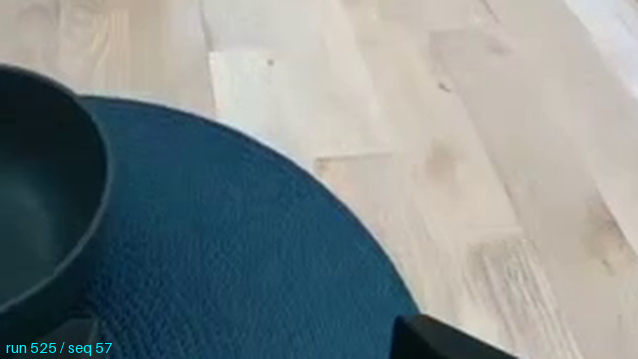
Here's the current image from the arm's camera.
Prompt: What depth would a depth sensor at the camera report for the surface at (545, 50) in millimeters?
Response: 502mm

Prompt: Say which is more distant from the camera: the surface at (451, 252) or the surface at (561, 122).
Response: The surface at (561, 122)

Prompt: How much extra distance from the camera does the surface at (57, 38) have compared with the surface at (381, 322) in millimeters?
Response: 125mm

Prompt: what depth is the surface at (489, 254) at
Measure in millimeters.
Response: 384mm

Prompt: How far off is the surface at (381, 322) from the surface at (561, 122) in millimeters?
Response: 179mm

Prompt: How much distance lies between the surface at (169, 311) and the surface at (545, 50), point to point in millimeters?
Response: 294mm

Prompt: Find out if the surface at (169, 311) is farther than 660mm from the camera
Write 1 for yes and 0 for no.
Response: 0

